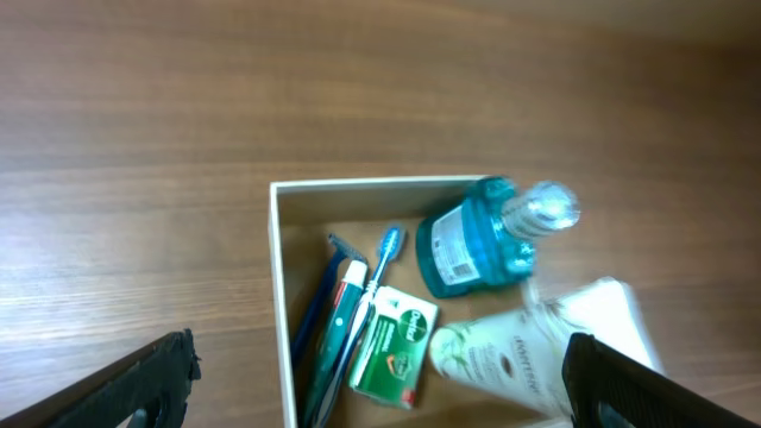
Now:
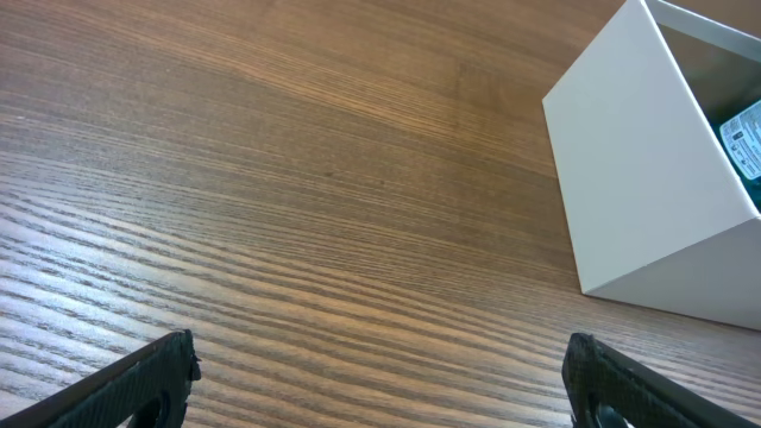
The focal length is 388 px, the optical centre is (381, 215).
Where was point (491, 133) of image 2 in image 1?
[206, 300]
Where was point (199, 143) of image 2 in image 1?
out of view
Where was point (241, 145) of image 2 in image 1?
out of view
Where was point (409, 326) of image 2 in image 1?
out of view
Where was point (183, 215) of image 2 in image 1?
out of view
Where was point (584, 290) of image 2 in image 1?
out of view
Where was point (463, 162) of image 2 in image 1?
hidden
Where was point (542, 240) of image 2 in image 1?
[253, 406]
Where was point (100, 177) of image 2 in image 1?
out of view
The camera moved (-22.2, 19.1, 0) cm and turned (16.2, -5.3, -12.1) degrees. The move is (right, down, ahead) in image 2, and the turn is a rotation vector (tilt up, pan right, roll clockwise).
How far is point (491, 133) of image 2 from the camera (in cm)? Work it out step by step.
Same point in image 1: (206, 300)
Lens distortion: small
With the camera's turn undone = (206, 300) rotated by (-16.2, 5.3, 12.1) degrees = (207, 380)
Parallax in x = 207 - 491 = -284 px
Pixels from centre = 207 - 381 = -174 px
Depth = (focal length · move right - pixels from centre · move ahead) / parallax = (388 · (-22.2) - (-174) · 0) / (-284) = (-8613.6 - 0) / (-284) = -8613.6 / (-284) = 30.3 cm
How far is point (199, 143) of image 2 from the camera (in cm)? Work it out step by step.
Same point in image 1: out of view, so can't triangulate
Depth ≈ 22.0 cm
